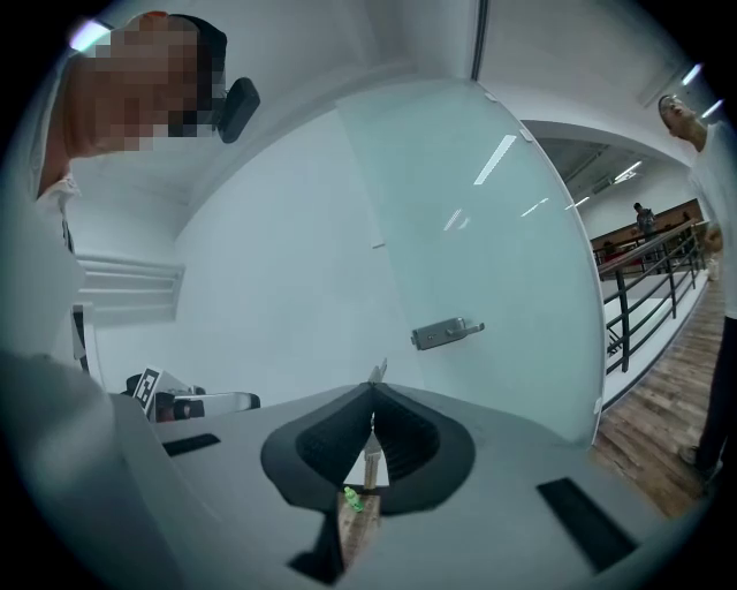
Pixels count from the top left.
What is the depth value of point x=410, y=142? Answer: 0.638 m
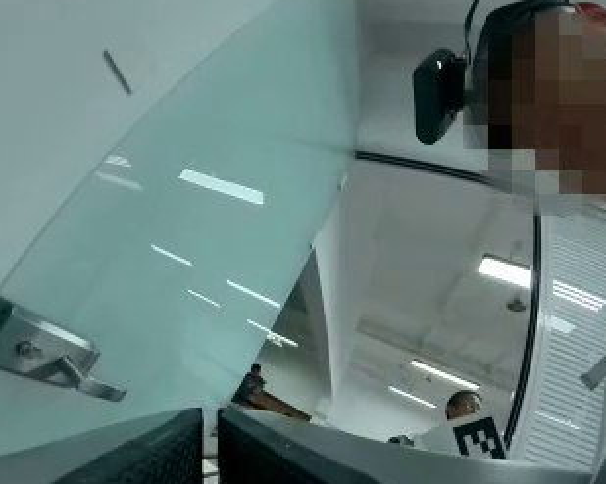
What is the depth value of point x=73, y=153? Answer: 0.340 m
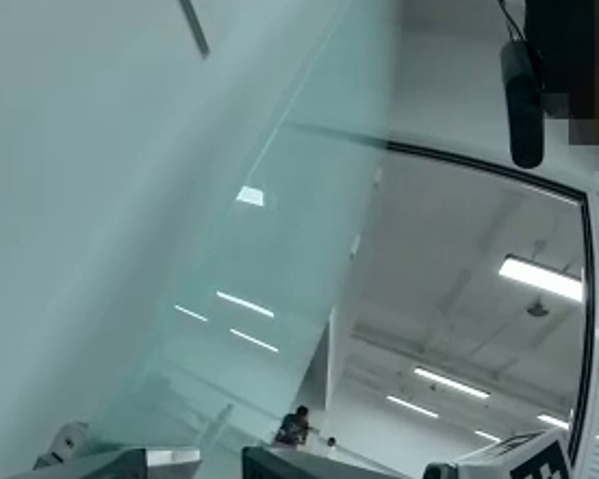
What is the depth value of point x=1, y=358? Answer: 0.167 m
